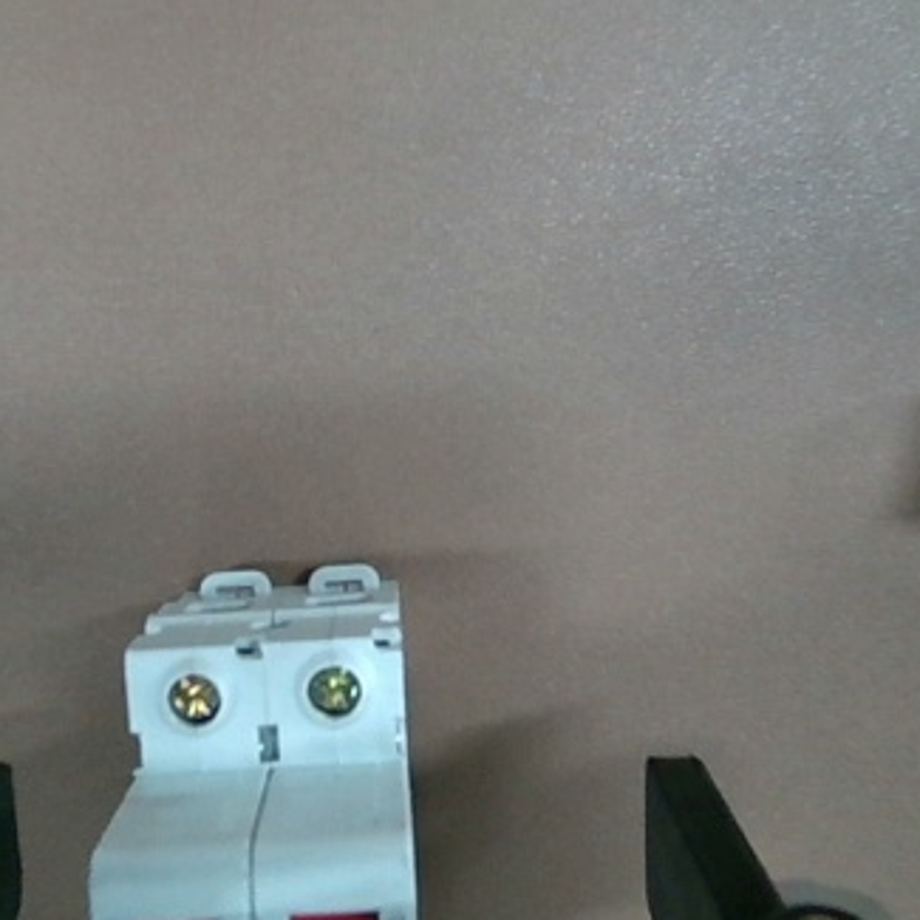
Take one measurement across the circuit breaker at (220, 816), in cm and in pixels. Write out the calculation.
True size ≈ 3.5 cm
Edge pixels: (110, 821), (410, 809)
Size in the image = √((410 − 110)² + (821 − 809)²) = 300 px
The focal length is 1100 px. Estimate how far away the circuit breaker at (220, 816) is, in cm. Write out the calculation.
Depth = focal length × true size / size in the image = 1100 × 3.5 / 300 = 12.8 cm
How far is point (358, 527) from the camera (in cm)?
18.1
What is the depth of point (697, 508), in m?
0.182
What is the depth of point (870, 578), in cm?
18.2
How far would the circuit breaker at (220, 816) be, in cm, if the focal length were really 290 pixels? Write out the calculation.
Depth = focal length × true size / size in the image = 290 × 3.5 / 300 = 3.4 cm
